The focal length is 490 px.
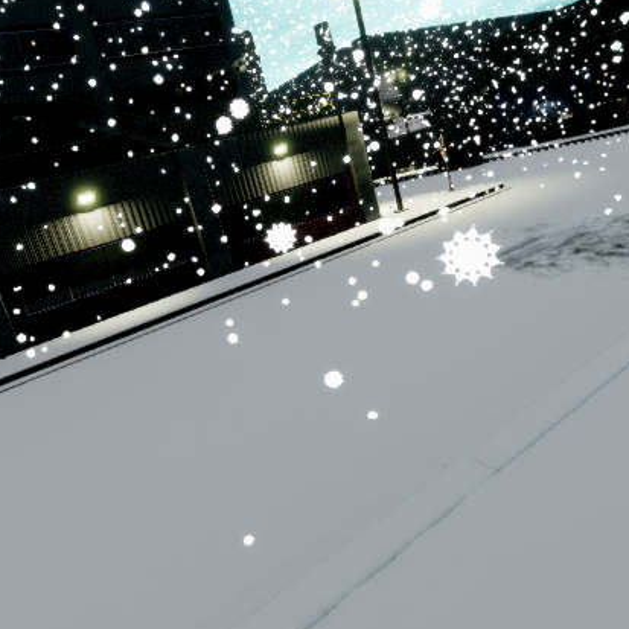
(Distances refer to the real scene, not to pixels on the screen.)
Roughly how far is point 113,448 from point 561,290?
7870 millimetres

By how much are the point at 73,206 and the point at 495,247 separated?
55.5ft

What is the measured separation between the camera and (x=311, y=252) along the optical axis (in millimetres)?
18424

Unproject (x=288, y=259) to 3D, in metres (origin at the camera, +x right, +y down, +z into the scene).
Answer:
(-1.03, -2.06, 18.12)

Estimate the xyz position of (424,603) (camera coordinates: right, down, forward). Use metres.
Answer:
(0.69, 1.86, 3.29)

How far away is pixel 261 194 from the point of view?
1960cm

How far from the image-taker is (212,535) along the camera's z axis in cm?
478

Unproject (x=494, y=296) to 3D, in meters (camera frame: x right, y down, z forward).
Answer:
(3.30, -0.36, 9.46)

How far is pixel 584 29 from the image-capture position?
45.2 meters

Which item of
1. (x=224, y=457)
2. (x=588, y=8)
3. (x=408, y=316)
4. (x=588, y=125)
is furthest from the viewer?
(x=588, y=8)

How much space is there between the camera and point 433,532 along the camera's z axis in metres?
3.86

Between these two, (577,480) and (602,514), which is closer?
(602,514)

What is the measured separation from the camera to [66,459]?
7.14 metres

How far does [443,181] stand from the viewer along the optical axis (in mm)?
34433

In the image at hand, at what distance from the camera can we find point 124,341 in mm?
13255

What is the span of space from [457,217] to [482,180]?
11.5m

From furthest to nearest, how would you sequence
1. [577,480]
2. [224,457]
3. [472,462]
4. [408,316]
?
[408,316], [224,457], [472,462], [577,480]

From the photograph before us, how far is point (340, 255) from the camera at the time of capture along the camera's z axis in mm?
17404

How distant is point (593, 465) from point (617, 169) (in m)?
19.5

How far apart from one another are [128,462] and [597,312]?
7112 millimetres

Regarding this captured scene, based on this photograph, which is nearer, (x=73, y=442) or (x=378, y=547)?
(x=378, y=547)

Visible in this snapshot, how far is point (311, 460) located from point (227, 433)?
1593 millimetres

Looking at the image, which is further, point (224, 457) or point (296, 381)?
point (296, 381)
